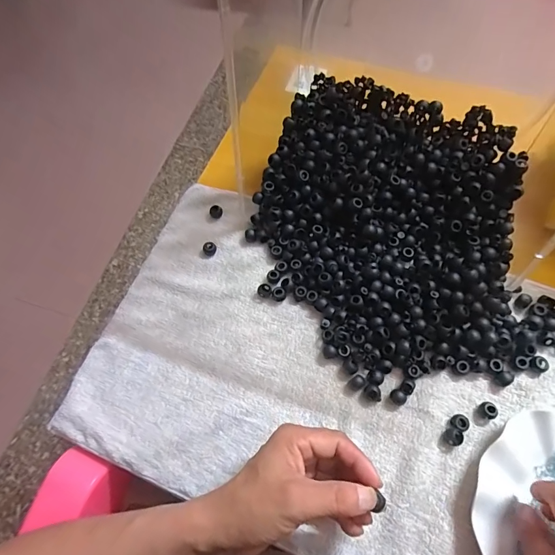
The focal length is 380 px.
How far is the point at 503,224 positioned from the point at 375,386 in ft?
0.706

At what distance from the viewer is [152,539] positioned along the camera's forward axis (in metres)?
0.274

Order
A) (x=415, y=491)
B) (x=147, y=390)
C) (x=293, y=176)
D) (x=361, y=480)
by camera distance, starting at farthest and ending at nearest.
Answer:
(x=293, y=176) → (x=147, y=390) → (x=415, y=491) → (x=361, y=480)

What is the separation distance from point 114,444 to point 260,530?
0.589ft

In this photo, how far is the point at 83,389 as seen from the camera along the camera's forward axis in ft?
1.260

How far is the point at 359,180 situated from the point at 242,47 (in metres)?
1.230

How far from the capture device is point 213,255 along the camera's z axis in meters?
0.442

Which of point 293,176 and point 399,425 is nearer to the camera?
point 399,425

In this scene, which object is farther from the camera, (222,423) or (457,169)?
(457,169)

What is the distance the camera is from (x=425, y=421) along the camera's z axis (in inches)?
14.04

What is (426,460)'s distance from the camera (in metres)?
0.342

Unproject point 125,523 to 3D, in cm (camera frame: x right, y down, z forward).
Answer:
(-11.6, 18.6, 28.9)

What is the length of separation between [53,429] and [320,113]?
1.418ft

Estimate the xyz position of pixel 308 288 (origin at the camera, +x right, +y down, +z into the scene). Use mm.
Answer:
(33, 12, 407)

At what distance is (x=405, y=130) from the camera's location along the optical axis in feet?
1.366

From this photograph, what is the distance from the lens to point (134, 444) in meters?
0.364

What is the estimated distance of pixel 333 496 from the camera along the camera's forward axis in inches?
10.47

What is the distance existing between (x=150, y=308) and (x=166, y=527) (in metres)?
0.216

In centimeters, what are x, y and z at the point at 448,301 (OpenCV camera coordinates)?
(17.1, 2.5, 38.2)

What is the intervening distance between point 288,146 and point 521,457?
379 mm

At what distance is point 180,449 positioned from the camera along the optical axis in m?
0.358

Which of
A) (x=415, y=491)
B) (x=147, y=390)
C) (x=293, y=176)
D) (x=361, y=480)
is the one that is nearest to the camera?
(x=361, y=480)

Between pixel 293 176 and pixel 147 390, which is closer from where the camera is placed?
pixel 147 390
